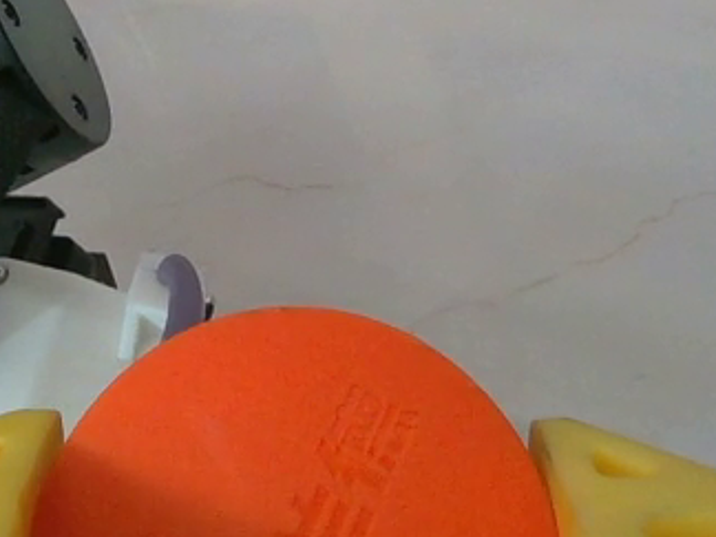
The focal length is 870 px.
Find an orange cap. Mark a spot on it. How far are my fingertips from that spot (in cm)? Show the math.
Where the fingertips would meet: pixel (302, 465), depth ≈ 9.4 cm
Orange cap: pixel (297, 498), depth ≈ 7.9 cm
Forward = object depth − fingertip depth = 7.9 − 9.4 = -1.5 cm
Right of the fingertips ≈ -0.1 cm
Down from the fingertips ≈ -0.2 cm
Straight-line distance = √(forward² + right² + down²) = √((-1.5)² + (-0.1)² + (-0.2)²) = 1.5 cm
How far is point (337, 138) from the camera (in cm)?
49.7
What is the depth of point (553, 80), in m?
0.477
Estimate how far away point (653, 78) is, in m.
0.455
